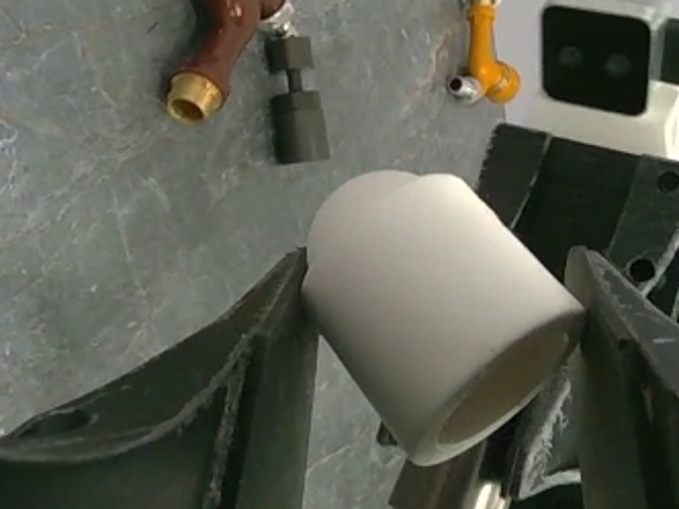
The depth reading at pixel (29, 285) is 31.9 centimeters.
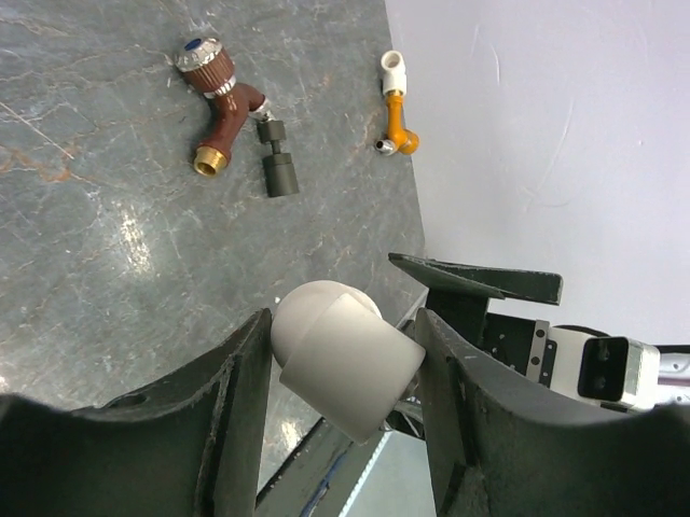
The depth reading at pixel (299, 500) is 42.1 centimeters.
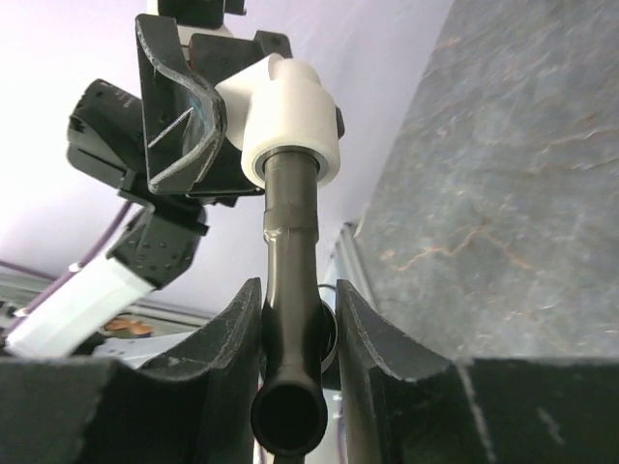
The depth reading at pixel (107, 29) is 53.7 centimeters.
